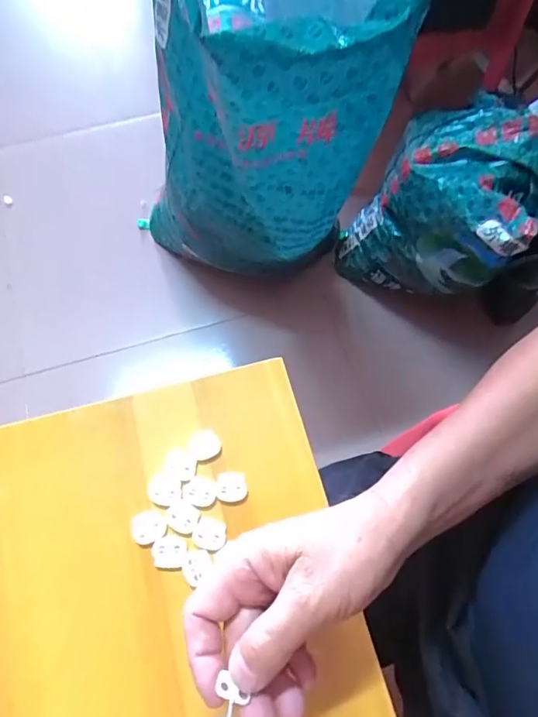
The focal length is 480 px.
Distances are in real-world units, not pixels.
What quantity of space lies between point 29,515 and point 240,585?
0.175 m

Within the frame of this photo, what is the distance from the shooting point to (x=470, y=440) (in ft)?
0.978

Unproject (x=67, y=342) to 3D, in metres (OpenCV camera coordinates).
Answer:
(-0.519, -0.041, 1.245)

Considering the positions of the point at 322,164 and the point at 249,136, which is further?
the point at 322,164

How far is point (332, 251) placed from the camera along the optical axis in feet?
3.278

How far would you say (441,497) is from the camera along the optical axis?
28.6 centimetres

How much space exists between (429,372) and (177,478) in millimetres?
875

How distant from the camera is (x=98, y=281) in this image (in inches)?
46.92

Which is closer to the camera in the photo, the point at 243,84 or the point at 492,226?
the point at 243,84

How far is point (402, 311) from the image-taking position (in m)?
0.995

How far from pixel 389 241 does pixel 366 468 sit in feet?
1.841

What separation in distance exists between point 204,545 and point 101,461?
0.099 m

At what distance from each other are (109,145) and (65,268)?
0.307 meters

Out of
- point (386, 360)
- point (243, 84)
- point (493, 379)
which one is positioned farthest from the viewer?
point (386, 360)

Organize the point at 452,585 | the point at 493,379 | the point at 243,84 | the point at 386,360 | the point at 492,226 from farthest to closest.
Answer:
1. the point at 386,360
2. the point at 492,226
3. the point at 243,84
4. the point at 452,585
5. the point at 493,379

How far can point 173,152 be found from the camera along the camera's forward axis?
2.510ft

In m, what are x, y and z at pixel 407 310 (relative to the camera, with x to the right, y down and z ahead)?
(0.281, -0.098, 0.984)

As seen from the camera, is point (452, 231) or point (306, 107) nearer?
point (306, 107)

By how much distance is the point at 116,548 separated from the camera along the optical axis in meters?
0.345

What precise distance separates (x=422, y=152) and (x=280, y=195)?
0.906 ft

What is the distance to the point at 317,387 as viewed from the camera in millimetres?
1090

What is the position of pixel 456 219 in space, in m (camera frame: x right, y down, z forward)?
(0.287, -0.212, 0.739)

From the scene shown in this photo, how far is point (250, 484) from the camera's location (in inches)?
13.80
